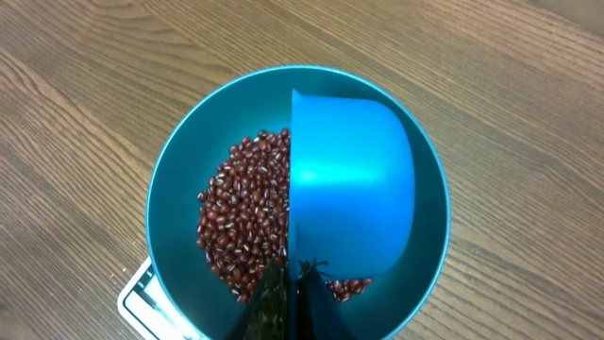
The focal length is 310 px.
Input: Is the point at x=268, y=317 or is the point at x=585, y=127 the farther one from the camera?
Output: the point at x=585, y=127
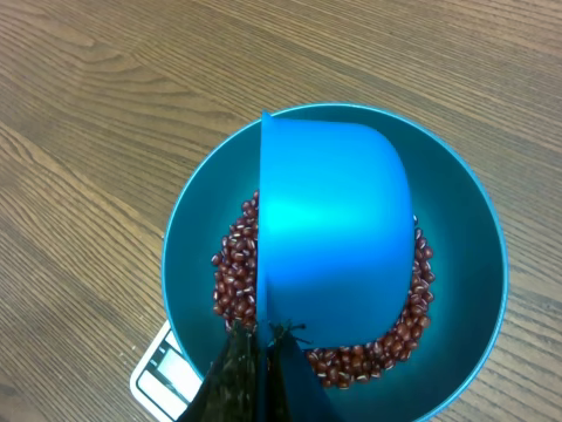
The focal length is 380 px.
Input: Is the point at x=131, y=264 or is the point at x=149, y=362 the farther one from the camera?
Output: the point at x=131, y=264
